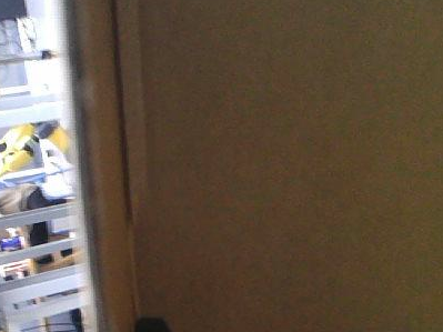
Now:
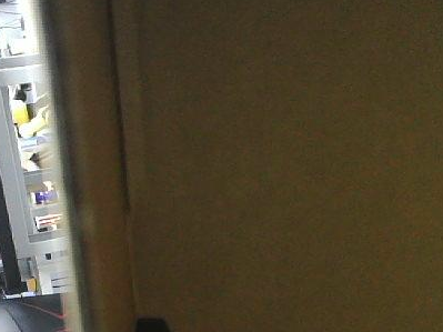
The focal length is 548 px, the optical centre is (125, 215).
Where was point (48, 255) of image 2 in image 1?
[15, 305]
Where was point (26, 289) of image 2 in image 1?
out of view
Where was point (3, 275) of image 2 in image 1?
out of view
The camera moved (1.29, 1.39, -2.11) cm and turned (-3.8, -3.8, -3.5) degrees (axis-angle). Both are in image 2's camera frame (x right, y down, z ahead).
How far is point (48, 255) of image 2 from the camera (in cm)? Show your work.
In image 1: (15, 305)
Lens distortion: small
Without the rotation = (15, 305) rotated by (3.8, 3.8, 3.5) degrees = (49, 262)
Parallax in y = 262 − 255 = 7 px, too small to triangulate
Estimated depth ≈ 171.1 cm
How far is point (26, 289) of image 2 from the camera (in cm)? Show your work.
In image 1: out of view, so can't triangulate
Estimated depth ≈ 168.1 cm
